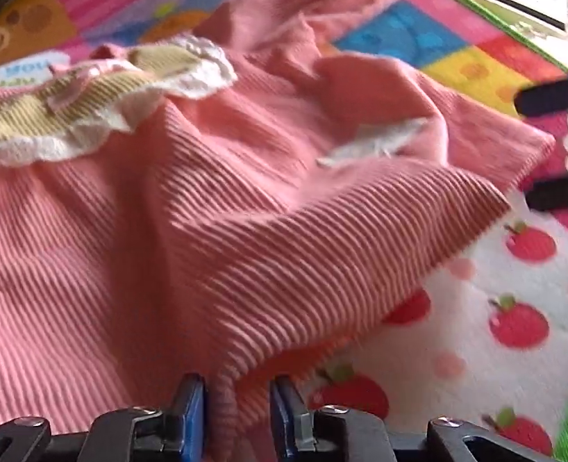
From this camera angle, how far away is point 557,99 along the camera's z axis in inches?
8.55

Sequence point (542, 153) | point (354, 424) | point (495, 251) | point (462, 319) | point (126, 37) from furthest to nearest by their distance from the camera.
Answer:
1. point (126, 37)
2. point (542, 153)
3. point (495, 251)
4. point (462, 319)
5. point (354, 424)

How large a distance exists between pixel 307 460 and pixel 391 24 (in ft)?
1.435

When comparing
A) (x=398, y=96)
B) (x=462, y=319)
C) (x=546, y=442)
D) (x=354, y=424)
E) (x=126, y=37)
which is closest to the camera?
(x=354, y=424)

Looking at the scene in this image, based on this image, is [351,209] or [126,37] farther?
[126,37]

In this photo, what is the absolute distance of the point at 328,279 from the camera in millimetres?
173

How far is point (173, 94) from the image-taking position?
30.9 cm

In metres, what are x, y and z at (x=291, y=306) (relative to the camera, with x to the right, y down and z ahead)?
(0.002, 0.024, 0.167)

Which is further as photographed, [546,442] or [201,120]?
[201,120]

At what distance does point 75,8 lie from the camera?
54.4 centimetres

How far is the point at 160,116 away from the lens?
281mm

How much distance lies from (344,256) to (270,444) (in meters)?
0.070

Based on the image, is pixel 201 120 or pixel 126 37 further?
pixel 126 37

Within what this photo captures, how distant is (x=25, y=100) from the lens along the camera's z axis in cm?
33.2

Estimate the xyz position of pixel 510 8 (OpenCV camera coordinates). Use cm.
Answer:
(114.2, -110.8, 225.3)

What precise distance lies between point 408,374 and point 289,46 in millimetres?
293

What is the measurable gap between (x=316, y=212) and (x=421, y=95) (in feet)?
0.598

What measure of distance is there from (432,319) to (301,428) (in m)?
0.139

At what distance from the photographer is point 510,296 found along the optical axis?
0.233 metres

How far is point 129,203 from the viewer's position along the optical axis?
25.7 centimetres

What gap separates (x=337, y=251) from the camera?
177 mm

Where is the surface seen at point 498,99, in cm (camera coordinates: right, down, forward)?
(16.3, -10.0, 36.2)

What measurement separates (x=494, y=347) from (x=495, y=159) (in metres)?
0.126
